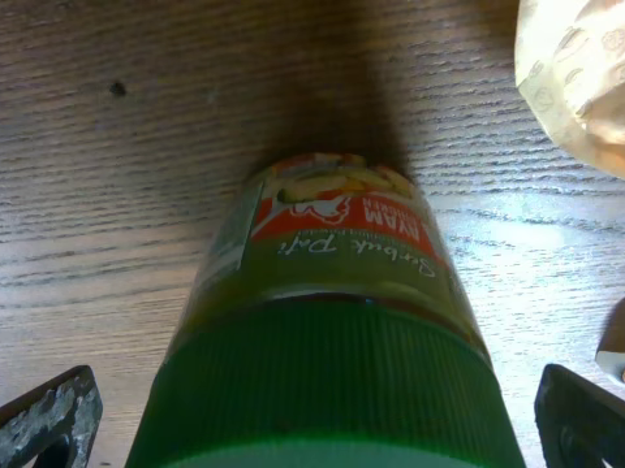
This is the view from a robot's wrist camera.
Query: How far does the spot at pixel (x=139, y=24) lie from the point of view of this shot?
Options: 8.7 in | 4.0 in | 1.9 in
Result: 4.0 in
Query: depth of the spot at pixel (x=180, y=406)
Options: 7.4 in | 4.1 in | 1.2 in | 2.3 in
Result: 2.3 in
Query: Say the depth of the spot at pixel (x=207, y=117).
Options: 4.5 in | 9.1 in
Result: 4.5 in
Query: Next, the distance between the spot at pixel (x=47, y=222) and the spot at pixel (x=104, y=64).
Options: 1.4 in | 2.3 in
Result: 2.3 in
